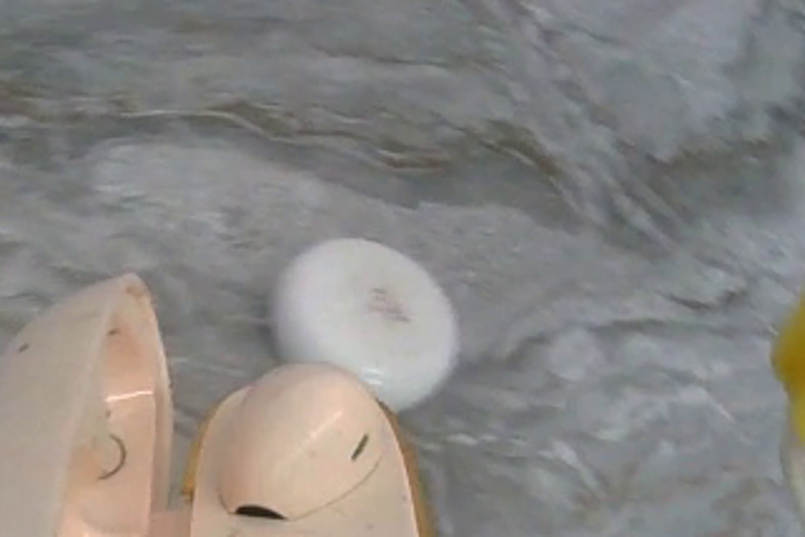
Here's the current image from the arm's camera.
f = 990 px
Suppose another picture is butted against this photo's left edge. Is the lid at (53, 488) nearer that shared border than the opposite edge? yes
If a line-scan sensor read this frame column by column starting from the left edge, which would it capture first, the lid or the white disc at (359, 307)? the lid
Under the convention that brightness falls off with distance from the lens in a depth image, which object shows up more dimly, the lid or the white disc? the white disc
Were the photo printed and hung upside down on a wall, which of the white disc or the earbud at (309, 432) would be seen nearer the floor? the white disc
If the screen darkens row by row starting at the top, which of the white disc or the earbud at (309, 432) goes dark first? the white disc
